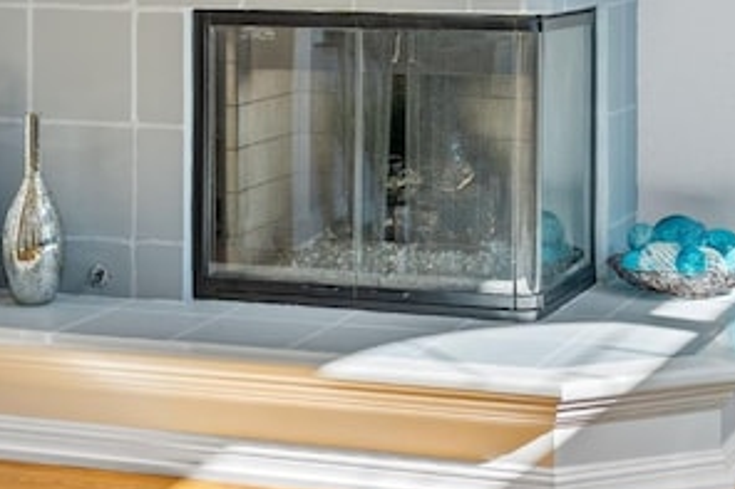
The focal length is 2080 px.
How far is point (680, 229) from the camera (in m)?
5.020
